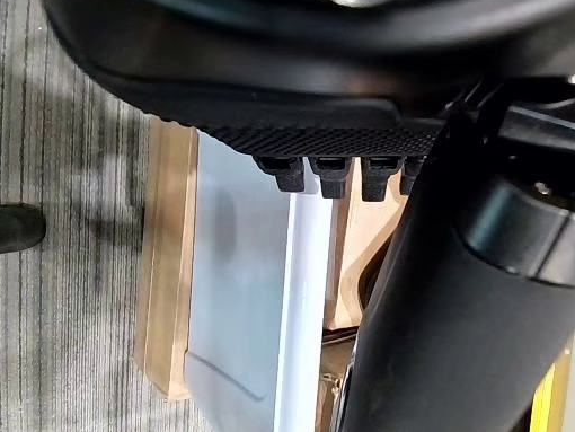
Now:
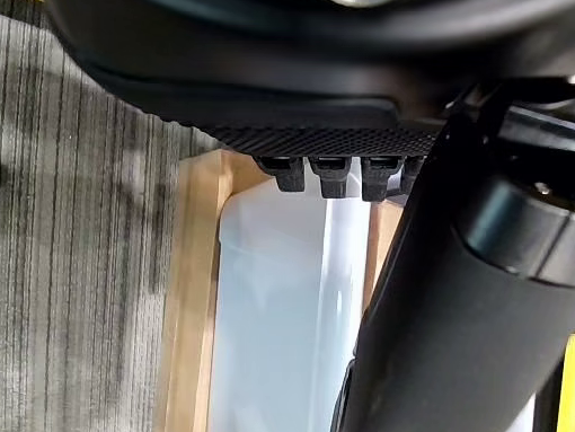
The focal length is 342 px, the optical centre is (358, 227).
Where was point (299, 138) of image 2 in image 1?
on the gripper
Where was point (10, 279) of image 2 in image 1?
out of view
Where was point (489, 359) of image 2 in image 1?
on the gripper
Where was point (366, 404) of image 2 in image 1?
on the gripper
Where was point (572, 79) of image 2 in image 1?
on the gripper
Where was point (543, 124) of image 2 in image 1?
on the gripper
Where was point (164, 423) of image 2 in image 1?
[150, 338]
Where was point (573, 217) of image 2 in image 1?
on the gripper
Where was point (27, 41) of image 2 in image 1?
out of view
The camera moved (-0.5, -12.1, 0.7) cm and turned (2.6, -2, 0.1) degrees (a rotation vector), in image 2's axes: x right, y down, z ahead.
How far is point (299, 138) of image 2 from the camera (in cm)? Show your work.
Match in image 1: it moves with the camera, so can't triangulate
Estimated depth ≈ 9.4 cm
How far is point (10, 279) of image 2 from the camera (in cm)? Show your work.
Match in image 1: out of view, so can't triangulate
Estimated depth ≈ 49.2 cm
